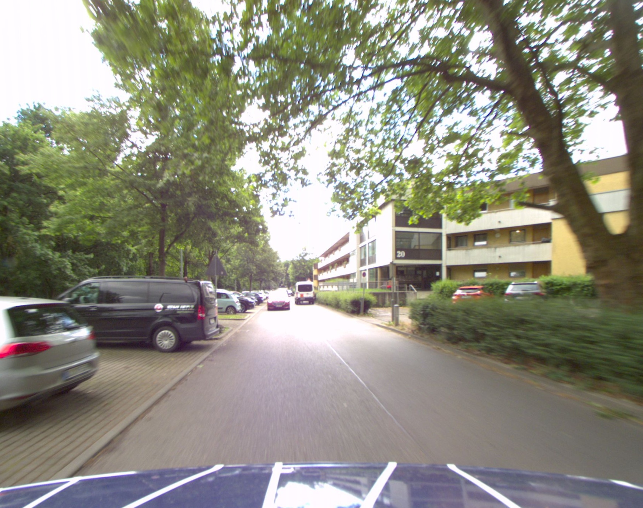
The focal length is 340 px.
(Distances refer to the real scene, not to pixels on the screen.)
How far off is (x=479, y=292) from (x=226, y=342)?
15727 mm

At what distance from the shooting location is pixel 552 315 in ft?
18.0

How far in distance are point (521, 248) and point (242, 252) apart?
2960 cm

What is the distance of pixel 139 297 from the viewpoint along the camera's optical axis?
7.93m

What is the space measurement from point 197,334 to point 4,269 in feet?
49.7

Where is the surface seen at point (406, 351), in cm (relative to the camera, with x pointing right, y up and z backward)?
(211, -253, -875)

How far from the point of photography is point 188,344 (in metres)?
7.74

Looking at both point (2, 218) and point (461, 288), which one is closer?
point (2, 218)

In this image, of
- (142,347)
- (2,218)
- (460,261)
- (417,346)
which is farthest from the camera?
(460,261)

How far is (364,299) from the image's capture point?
19.0 meters

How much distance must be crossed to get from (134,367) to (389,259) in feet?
83.4

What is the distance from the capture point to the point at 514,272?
29379mm

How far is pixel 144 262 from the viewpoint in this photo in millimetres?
38483

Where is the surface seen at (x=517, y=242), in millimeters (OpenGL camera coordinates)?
(15227, 738, -29315)

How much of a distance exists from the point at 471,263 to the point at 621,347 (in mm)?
26614

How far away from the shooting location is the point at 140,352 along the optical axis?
825cm

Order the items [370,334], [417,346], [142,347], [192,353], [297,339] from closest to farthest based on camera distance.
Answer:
[142,347], [192,353], [417,346], [297,339], [370,334]

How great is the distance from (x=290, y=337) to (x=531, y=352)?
304 inches

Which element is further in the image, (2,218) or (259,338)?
(2,218)

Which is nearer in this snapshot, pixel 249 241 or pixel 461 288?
pixel 249 241

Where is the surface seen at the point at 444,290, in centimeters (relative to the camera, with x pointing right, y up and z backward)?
(826, -264, -2440)

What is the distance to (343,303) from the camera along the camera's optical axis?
836 inches

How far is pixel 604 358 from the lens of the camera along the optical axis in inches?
178
